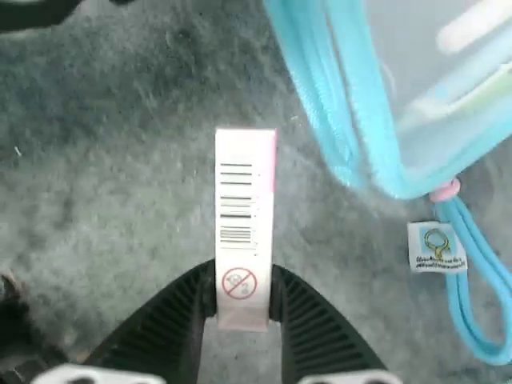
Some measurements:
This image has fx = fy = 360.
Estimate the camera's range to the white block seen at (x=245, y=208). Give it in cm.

10.3 centimeters

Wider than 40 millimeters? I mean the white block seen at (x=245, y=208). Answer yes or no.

No

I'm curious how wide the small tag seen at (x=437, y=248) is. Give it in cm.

3.1 centimeters

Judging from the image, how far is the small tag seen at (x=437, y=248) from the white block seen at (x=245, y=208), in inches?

5.9 inches

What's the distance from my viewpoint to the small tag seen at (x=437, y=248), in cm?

20.7 centimeters

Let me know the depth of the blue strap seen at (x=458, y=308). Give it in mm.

219 millimeters

